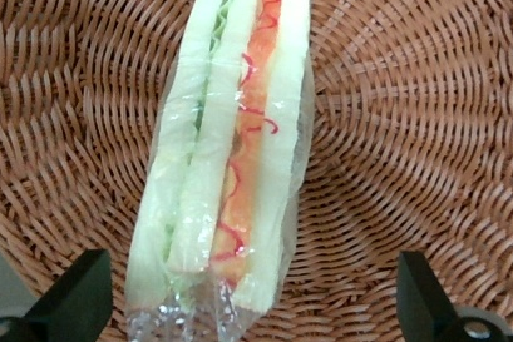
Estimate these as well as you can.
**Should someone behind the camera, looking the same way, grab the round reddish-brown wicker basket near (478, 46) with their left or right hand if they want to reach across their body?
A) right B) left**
B)

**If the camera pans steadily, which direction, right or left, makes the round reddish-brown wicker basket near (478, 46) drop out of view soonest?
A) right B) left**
B)

